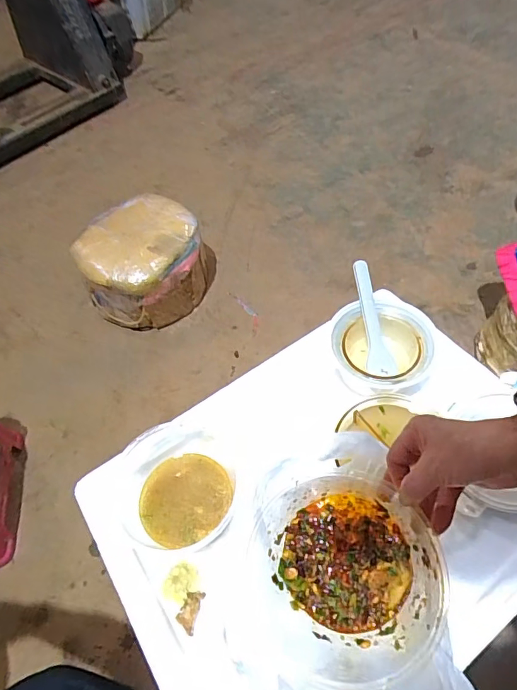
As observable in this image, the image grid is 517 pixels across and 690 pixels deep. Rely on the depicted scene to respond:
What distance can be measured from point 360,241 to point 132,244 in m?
0.788

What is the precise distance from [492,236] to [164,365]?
1.200m

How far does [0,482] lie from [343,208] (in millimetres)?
1394

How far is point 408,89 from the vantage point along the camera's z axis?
2.133 meters

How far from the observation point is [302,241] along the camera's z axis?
1551mm

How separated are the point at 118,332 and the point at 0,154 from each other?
105.7 cm

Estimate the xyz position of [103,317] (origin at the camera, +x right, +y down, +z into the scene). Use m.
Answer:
(-0.466, -0.083, 1.331)

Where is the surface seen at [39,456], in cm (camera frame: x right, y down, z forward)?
(-55.7, 28.4, 112.4)

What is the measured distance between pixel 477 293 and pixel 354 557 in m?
1.156

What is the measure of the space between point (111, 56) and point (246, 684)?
2351 mm

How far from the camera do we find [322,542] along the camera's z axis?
447 mm

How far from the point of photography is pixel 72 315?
1.378m

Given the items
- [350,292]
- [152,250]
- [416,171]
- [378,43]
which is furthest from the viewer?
[378,43]

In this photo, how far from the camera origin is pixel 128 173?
5.728 ft

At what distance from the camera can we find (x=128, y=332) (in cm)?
134.6

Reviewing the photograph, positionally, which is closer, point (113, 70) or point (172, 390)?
point (172, 390)

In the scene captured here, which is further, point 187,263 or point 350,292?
point 350,292

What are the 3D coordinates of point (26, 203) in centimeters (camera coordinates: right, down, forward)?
(-84.2, -51.3, 160.3)

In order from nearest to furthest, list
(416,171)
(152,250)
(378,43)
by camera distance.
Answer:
(152,250) < (416,171) < (378,43)

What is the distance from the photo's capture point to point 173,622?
1.796 ft

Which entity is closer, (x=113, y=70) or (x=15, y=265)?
(x=15, y=265)

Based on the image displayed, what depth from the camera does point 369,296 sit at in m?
0.733

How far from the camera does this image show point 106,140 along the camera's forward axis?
1801 mm
